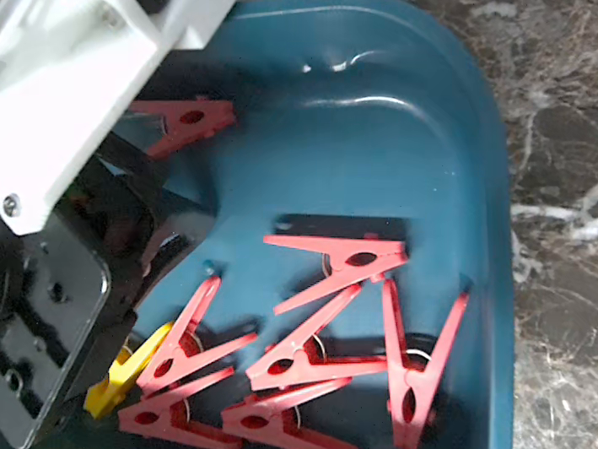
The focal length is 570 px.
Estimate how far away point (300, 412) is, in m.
0.230
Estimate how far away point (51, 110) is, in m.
0.142
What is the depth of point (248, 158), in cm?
24.5
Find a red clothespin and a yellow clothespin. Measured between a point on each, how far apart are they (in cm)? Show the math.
Red clothespin: pixel (265, 421), depth ≈ 22.8 cm
Yellow clothespin: pixel (101, 408), depth ≈ 25.2 cm
Gap in the image plane ≈ 7.3 cm
Depth gap = 25.2 − 22.8 = 2.4 cm
Straight-line distance = √(gap in the image plane² + depth gap²) = √(7.3² + 2.4²) = 7.7 cm
